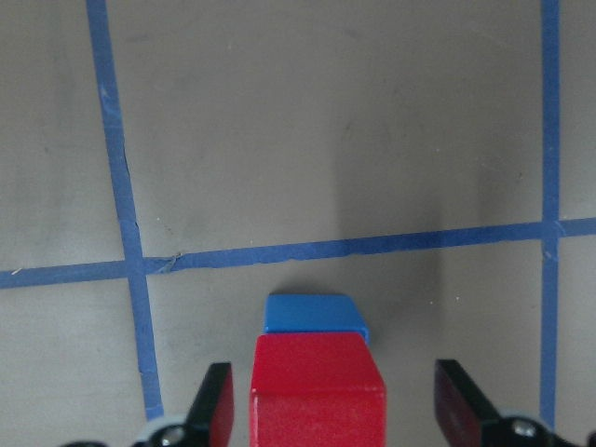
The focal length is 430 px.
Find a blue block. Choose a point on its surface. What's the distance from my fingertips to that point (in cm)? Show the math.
Where the fingertips would meet: pixel (331, 379), depth ≈ 16.0 cm
Blue block: pixel (289, 312), depth ≈ 22.0 cm
Forward = object depth - fingertip depth = 22.0 - 16.0 = 6.0 cm
Right of the fingertips ≈ -1.7 cm
Down from the fingertips ≈ -1.2 cm
Total distance = √(forward² + right² + down²) = √(6.0² + (-1.7)² + (-1.2)²) = 6.4 cm
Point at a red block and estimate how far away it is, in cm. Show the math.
Pixel: (318, 386)
Edge pixels: (251, 389), (385, 389)
Size in pixels = 385 - 251 = 134 px
Physical size ≈ 4.8 cm
Distance from the camera = focal length × physical size / size in pixels = 430 × 4.8 / 134 = 15.4 cm
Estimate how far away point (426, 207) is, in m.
0.244
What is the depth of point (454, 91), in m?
0.235
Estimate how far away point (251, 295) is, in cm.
24.7
